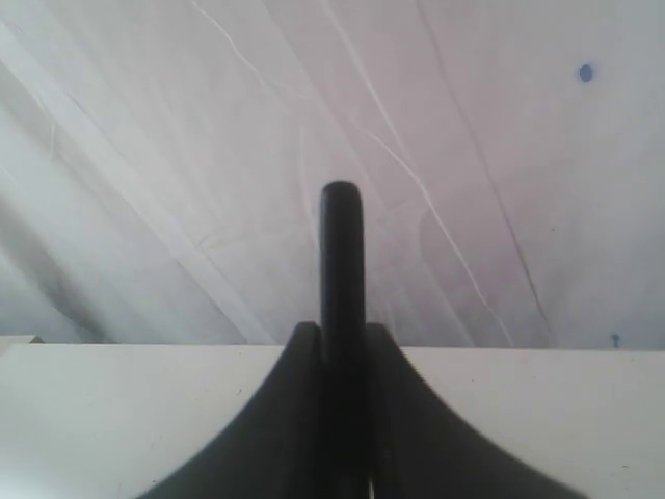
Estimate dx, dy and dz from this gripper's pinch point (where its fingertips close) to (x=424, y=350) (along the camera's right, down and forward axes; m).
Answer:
(0.069, 0.059, 0.268)

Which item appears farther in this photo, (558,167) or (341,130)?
(341,130)

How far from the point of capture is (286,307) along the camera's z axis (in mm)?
620

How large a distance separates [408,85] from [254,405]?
1.028 ft

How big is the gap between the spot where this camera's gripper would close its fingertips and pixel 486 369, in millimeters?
257

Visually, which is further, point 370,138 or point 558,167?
point 370,138

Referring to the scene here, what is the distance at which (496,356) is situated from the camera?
35.2 cm

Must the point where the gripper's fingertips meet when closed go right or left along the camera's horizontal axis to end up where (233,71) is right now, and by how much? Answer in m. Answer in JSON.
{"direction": "left", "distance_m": 0.082}

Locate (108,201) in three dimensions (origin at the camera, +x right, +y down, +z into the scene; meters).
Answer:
(-0.278, -0.033, 0.644)

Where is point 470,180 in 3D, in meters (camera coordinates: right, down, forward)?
(0.106, -0.036, 0.390)

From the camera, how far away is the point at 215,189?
532 millimetres

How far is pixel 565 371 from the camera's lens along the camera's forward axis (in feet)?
1.040

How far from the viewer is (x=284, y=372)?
0.311ft

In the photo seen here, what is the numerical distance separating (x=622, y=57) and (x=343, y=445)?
289 millimetres

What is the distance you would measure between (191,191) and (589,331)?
40.7cm

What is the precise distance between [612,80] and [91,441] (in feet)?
1.765

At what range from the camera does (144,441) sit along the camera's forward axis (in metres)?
0.467

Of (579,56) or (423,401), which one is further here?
(579,56)

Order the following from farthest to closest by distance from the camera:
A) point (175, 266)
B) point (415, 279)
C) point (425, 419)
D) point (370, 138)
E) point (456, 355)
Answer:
1. point (175, 266)
2. point (415, 279)
3. point (370, 138)
4. point (456, 355)
5. point (425, 419)

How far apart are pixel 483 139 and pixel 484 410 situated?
181mm

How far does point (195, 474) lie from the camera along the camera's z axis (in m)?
0.066

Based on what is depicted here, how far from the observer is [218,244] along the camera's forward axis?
1.961 ft

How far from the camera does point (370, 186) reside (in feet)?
1.439

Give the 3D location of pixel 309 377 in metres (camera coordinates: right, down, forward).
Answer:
(-0.004, 0.027, 0.092)

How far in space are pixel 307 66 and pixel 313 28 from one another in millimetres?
30

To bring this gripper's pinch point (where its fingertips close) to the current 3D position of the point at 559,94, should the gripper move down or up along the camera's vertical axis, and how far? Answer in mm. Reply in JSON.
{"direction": "up", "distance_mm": 117}

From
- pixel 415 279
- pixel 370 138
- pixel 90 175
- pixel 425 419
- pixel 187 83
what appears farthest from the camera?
pixel 90 175
